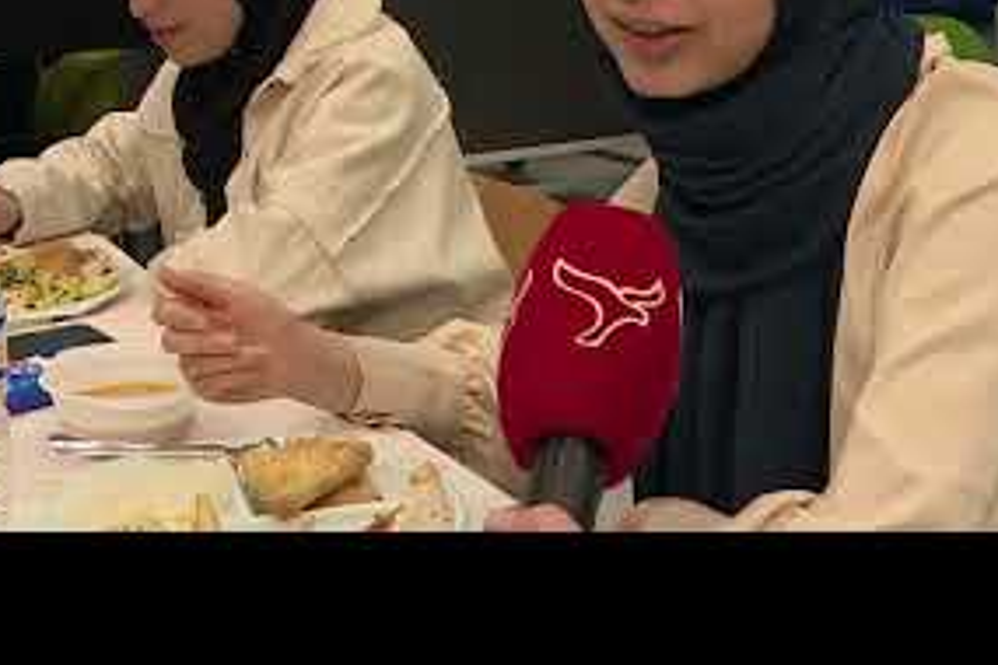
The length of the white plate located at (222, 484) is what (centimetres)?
25
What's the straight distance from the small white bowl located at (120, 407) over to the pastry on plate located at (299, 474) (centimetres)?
16
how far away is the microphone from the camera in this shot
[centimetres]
123
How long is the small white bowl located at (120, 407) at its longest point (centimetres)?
10
